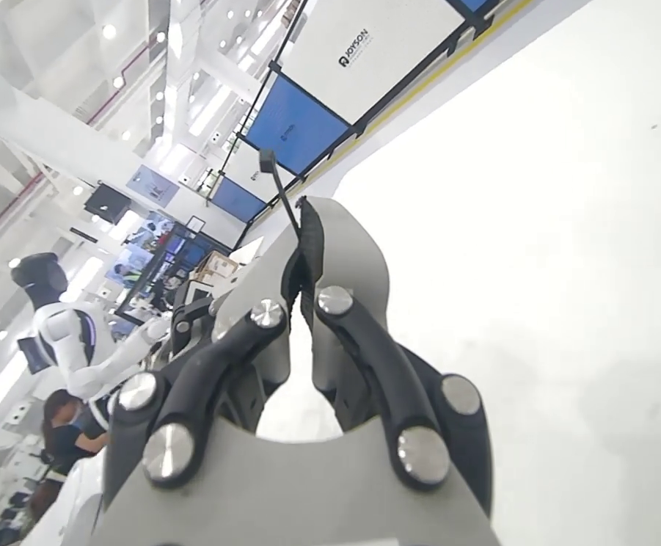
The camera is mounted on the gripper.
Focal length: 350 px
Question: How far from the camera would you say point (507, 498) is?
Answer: About 19.9 centimetres

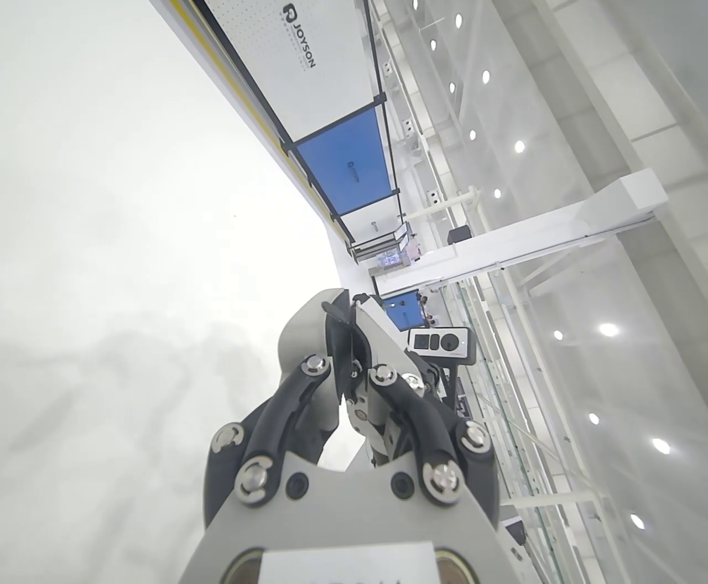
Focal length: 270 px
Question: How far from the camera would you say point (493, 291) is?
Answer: About 567.2 centimetres

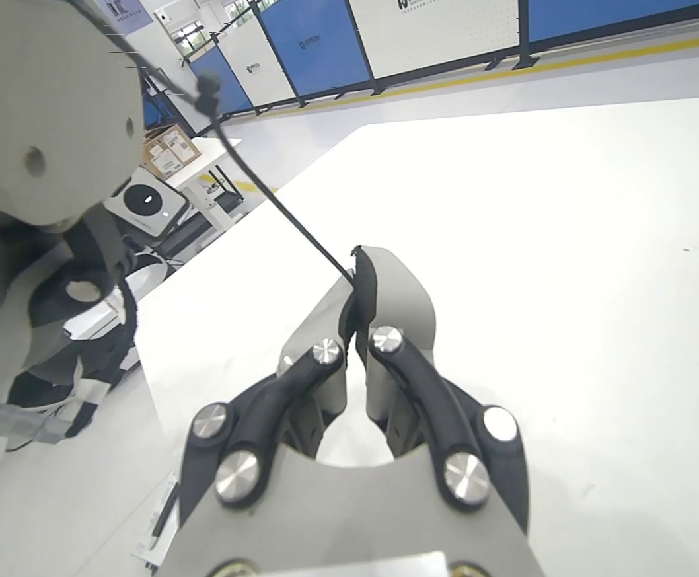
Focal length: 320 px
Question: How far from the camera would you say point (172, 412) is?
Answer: About 30.0 centimetres

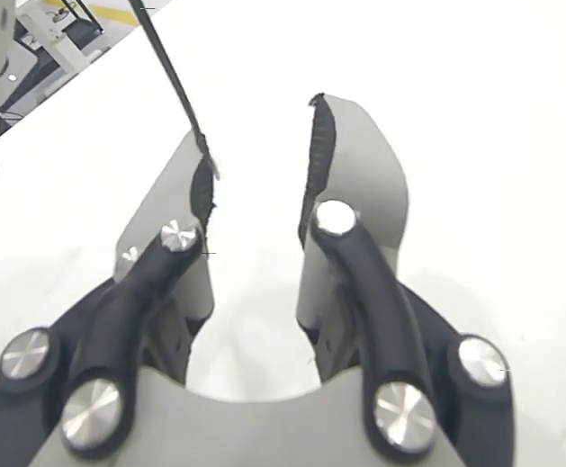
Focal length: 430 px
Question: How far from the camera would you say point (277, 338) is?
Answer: About 22.9 centimetres

